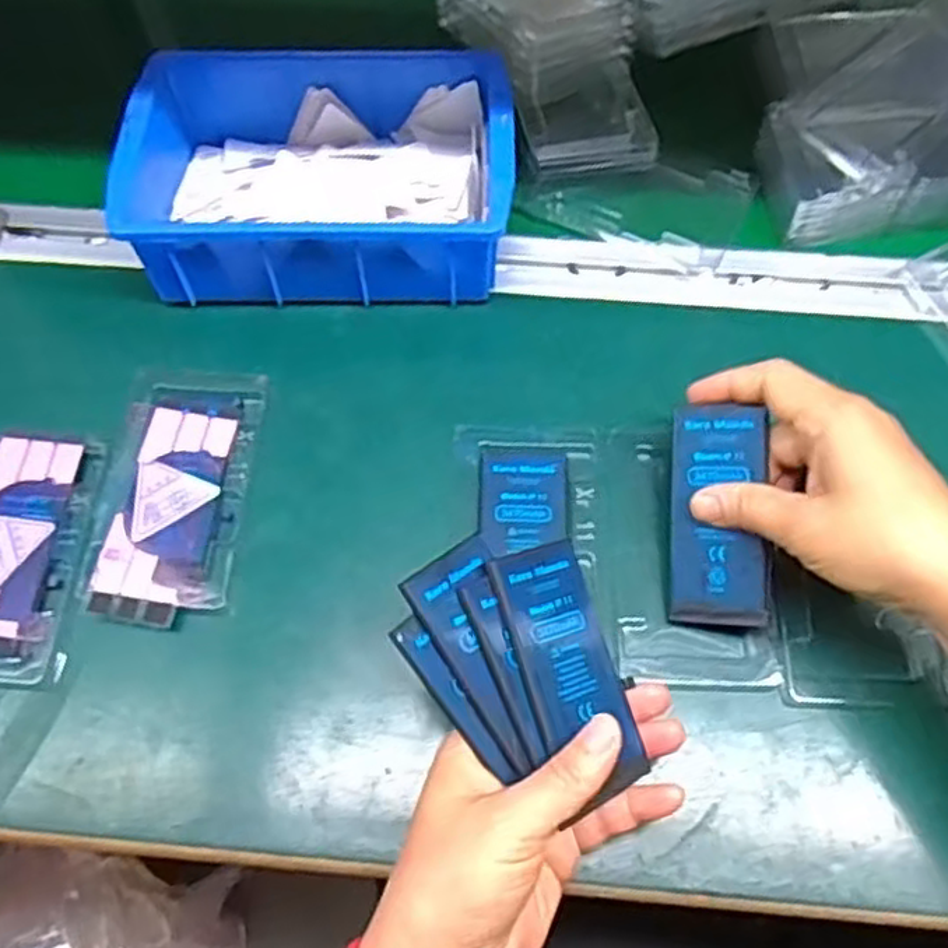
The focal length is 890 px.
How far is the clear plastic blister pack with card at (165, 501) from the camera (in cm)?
44.2
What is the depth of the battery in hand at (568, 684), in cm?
36.0
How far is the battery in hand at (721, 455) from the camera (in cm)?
40.4
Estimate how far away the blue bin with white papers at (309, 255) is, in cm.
49.2
